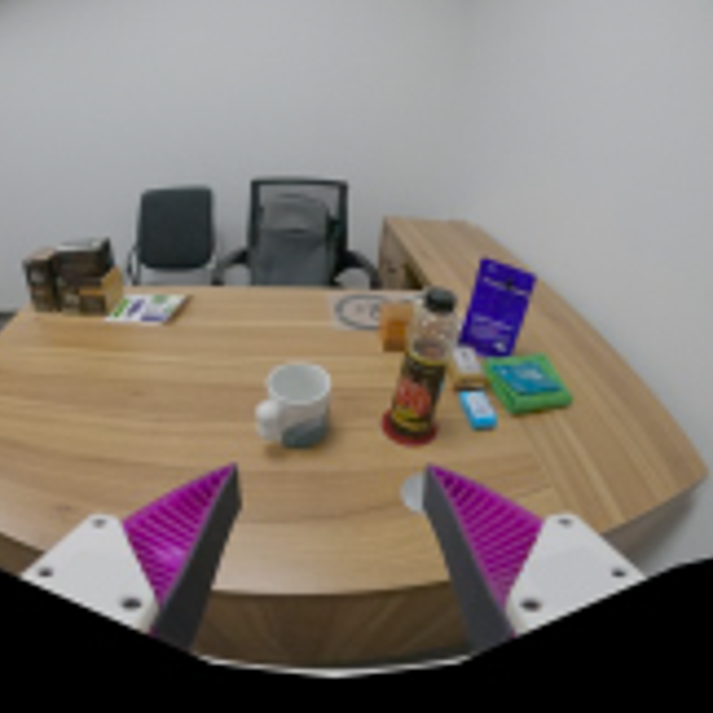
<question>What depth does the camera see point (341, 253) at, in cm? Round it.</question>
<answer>Roughly 161 cm</answer>
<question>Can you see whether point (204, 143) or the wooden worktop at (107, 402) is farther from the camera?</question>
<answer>Point (204, 143)</answer>
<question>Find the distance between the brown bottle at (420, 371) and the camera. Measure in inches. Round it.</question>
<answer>Roughly 21 in</answer>
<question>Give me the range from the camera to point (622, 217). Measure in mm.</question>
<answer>Roughly 830 mm</answer>
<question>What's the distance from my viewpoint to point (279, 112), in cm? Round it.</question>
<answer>Roughly 158 cm</answer>
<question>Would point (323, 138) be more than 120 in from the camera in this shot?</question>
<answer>No</answer>
